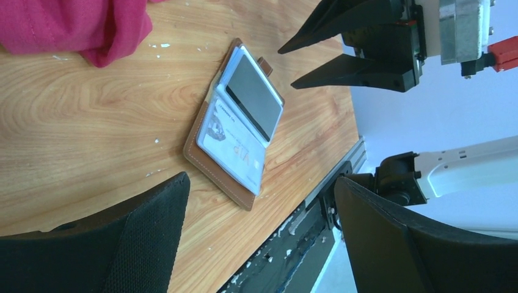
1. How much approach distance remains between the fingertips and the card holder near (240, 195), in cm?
4.9
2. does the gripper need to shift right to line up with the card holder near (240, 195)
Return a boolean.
False
